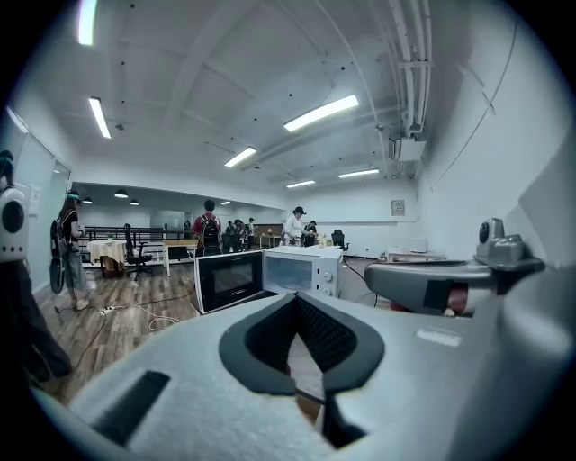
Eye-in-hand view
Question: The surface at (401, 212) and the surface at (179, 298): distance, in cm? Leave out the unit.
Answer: 677.8

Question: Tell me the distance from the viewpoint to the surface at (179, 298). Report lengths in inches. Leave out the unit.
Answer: 66.7

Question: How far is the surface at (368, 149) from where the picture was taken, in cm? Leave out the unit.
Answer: 339.6

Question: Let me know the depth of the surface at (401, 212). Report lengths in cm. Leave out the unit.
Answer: 431.7

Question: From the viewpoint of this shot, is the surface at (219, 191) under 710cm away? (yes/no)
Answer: Yes.

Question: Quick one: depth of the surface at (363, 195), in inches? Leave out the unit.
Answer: 201.1

